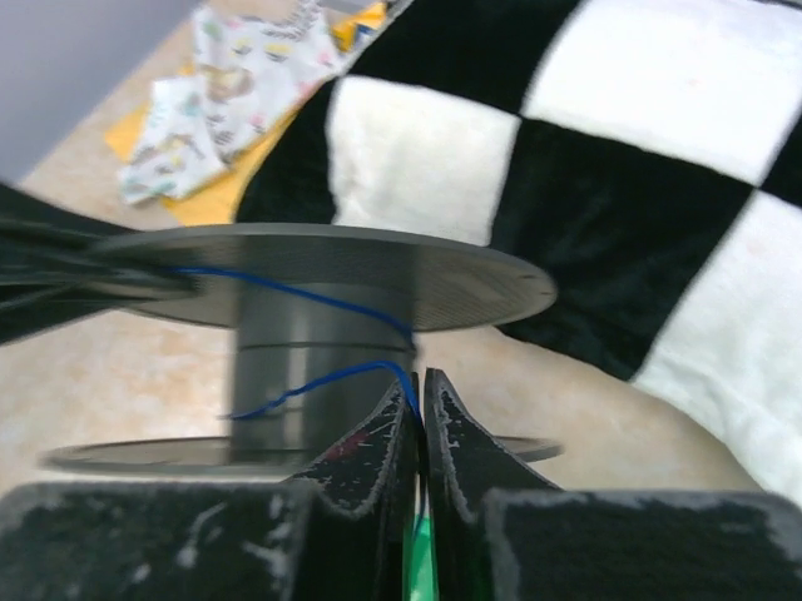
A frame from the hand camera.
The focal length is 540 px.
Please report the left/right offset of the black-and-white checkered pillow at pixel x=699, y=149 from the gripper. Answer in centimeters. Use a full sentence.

The off-center distance of the black-and-white checkered pillow at pixel x=699, y=149 from the gripper centerline is 15.4 centimeters right.

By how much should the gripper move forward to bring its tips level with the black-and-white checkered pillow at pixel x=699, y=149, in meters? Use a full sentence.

The black-and-white checkered pillow at pixel x=699, y=149 lies ahead of the gripper tips, along the gripper axis, by 0.183 meters.

